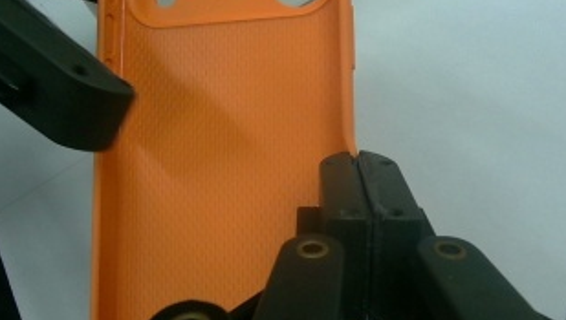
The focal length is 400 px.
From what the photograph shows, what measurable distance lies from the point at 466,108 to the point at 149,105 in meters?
0.215

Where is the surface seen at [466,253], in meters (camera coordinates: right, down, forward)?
(0.032, 0.016, 0.066)

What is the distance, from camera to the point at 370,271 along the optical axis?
0.074 meters

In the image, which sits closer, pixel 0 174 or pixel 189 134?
pixel 189 134

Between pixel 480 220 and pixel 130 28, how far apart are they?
0.195 m

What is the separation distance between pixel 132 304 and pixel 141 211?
0.025 meters

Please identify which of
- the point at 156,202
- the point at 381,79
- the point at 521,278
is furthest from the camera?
the point at 381,79

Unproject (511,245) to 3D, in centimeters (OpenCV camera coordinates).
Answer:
(12.3, 4.6, 20.3)

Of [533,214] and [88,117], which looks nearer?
[88,117]

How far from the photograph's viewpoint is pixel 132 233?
0.373ft

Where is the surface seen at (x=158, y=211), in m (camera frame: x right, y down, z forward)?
(-0.034, 0.014, 0.114)

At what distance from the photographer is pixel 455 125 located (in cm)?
25.3

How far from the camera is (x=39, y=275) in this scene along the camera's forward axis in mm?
248

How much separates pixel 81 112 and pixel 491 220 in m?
0.206

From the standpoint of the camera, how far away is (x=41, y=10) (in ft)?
1.358

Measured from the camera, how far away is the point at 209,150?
0.380ft

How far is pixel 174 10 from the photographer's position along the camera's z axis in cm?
12.3

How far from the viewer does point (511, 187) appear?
22.1 cm

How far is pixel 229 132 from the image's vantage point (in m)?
0.116

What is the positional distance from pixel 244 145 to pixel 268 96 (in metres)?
0.016

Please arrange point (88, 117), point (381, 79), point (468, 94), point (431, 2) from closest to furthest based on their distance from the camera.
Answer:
point (88, 117) → point (468, 94) → point (381, 79) → point (431, 2)

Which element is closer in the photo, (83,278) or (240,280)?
(240,280)

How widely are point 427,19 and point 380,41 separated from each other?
4.6cm
